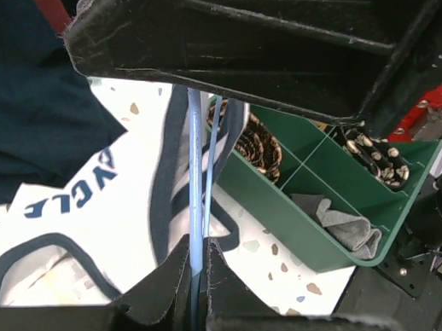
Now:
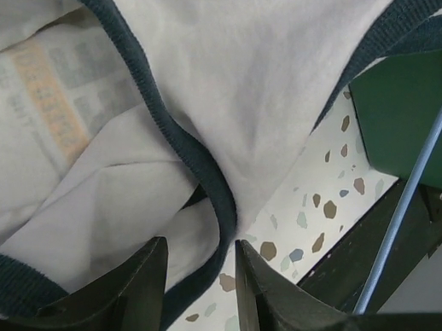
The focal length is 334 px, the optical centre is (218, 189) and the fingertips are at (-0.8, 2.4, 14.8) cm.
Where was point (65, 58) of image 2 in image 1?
[67, 272]
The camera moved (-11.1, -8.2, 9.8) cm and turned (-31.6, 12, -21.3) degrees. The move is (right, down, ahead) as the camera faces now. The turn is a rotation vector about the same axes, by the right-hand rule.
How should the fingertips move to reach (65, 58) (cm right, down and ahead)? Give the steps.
In image 1: (67, 272)
Lens distortion: small
Corrected for the turn = (67, 272) rotated by (31.6, -12, 21.3) degrees = (-29, -7)
Parallax in x = -29 - 65 = -94 px
Pixels from centre = -29 - 218 = -247 px
Depth = (focal length × move right - pixels from centre × move ahead) / parallax = (334 × (-11.1) - (-247) × 9.8) / (-94) = (-3707.4 - (-2420.6)) / (-94) = -1286.8 / (-94) = 13.7 cm
Right of the camera = (x - centre x) × depth / focal length = (65 - 218) × 13.7 / 334 = -6.3 cm
Down from the camera = (y - centre y) × depth / focal length = (58 - 189) × 13.7 / 334 = -5.4 cm
Offset = (right, down, depth) - fingertips = (-6.3, -5.4, 13.7) - (-0.8, 2.4, 14.8) = (-5.5, -7.8, -1.1) cm
Between the fingers? no
